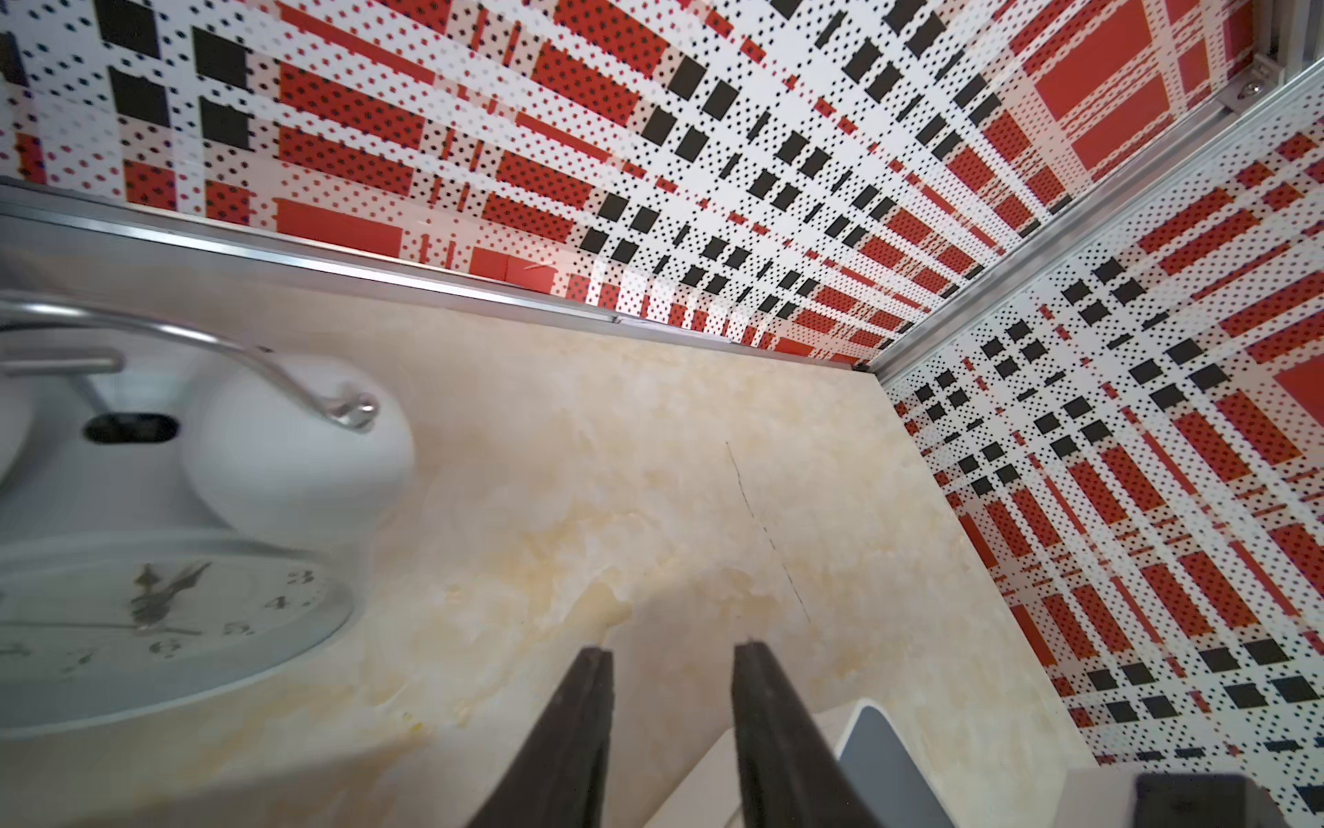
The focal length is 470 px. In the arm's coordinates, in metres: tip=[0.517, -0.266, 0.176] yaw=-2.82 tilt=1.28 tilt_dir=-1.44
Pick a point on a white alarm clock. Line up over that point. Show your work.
White alarm clock: pixel (163, 623)
Where the gripper would land: (457, 775)
Error right in the image ≈ -0.103 m
Error up in the image ≈ 0.020 m
Image right, in the arm's axes = (cos(yaw), sin(yaw)) = (cos(-2.82), sin(-2.82)) = (-0.949, -0.316)
Image up, in the arm's axes = (-sin(yaw), cos(yaw)) = (0.316, -0.949)
Move = error right · image right + error up · image up = -0.103 · (-0.949, -0.316) + 0.020 · (0.316, -0.949) = (0.104, 0.014) m
Target = tip + move = (0.517, -0.266) + (0.104, 0.014) = (0.621, -0.252) m
Distance to move = √(0.104² + 0.014²) = 0.105 m
Lined up before moving (within 0.02 m)? 0.105 ≥ 0.02, so no
